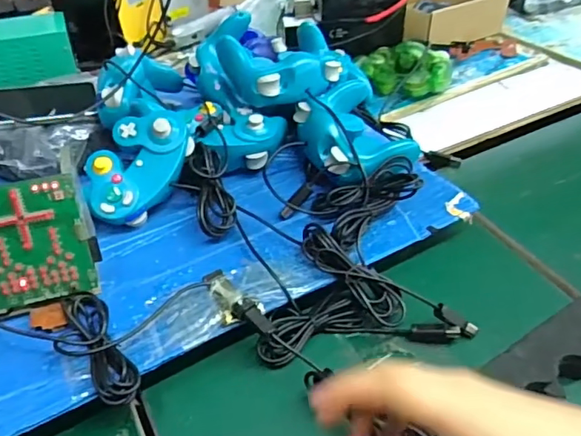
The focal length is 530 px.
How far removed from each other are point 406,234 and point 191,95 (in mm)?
369

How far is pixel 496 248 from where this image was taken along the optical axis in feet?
1.843

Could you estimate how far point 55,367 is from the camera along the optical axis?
415mm

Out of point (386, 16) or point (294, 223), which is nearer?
point (294, 223)

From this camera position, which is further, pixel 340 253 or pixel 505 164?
pixel 505 164

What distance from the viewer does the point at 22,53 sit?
751 mm

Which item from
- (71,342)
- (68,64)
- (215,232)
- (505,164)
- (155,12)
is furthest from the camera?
(155,12)

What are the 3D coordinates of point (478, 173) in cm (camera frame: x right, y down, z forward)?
(23.4, -5.5, 66.9)

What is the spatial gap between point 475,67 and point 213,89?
0.466 metres

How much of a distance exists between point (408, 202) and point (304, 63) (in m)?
0.194

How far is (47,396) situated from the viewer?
39.9cm

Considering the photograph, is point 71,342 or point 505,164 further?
point 505,164

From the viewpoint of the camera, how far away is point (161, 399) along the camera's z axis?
0.439m

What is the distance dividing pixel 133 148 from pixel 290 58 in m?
0.207

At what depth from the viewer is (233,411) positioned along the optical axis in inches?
16.60

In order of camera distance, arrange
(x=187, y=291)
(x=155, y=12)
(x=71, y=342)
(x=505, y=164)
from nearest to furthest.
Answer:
1. (x=71, y=342)
2. (x=187, y=291)
3. (x=505, y=164)
4. (x=155, y=12)

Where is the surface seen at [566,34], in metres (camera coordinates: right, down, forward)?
(0.497, -0.331, 0.976)

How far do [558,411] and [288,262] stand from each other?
27.2 centimetres

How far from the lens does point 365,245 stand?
522mm

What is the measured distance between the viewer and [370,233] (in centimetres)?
53.6

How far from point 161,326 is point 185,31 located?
0.629 meters

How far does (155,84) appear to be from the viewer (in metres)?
0.696

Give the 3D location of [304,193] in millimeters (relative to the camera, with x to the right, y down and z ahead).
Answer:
(14, -25, 544)
